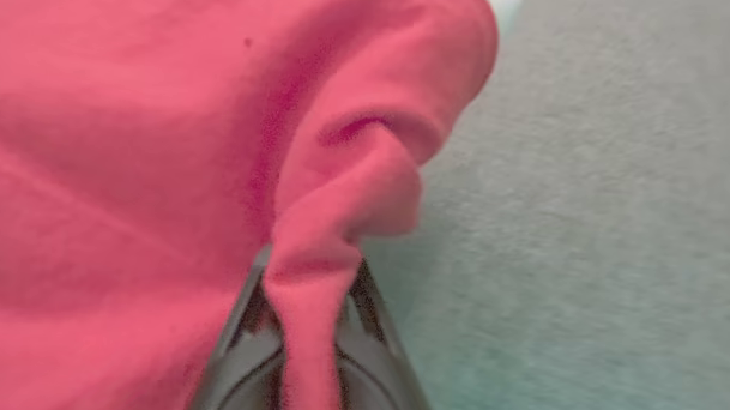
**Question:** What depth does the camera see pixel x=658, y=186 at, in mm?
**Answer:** 167 mm

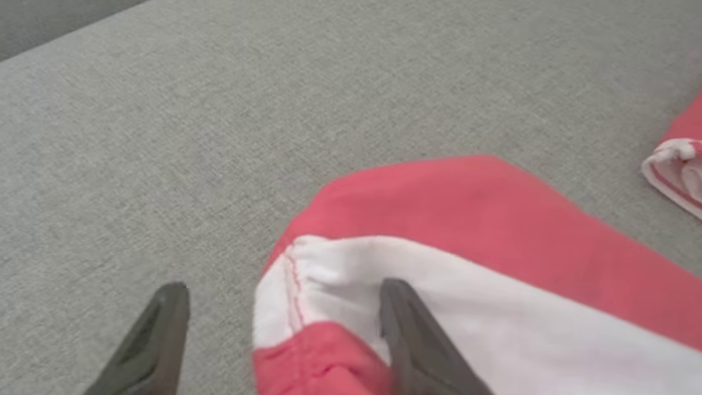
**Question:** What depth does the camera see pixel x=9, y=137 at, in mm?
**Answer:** 189 mm

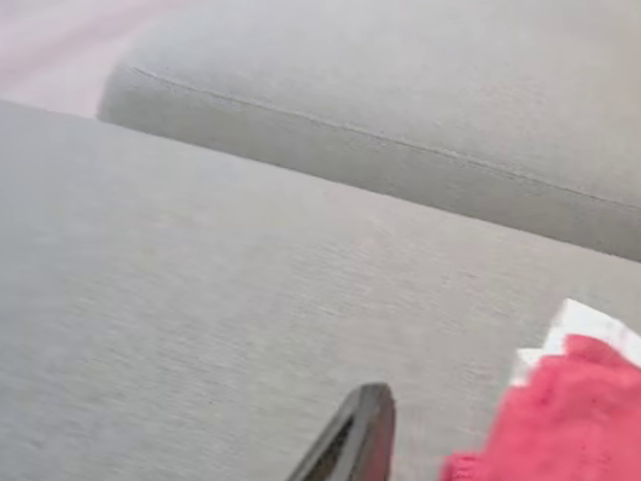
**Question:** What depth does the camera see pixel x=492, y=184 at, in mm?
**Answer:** 553 mm

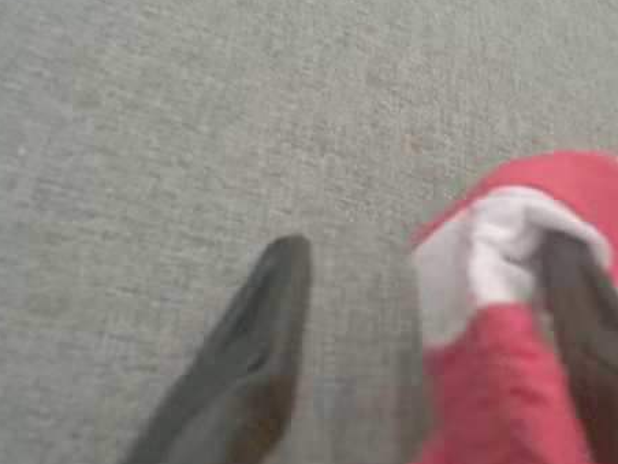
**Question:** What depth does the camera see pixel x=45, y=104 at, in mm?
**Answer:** 119 mm

